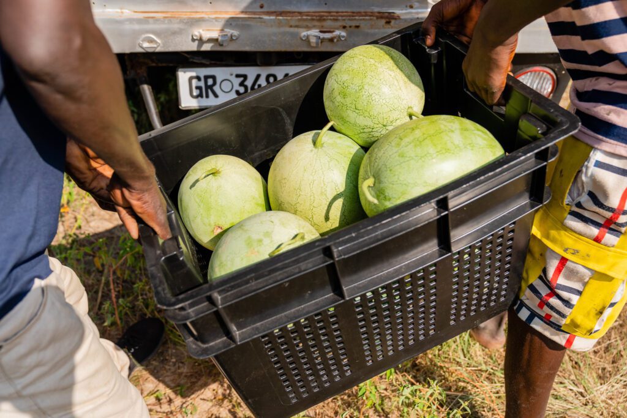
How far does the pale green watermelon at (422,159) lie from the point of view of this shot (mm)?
About 1424 millimetres
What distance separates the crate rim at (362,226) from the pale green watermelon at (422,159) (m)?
About 0.204 metres
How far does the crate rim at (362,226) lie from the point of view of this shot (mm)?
About 1310 millimetres
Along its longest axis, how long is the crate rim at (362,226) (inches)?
About 29.6 inches
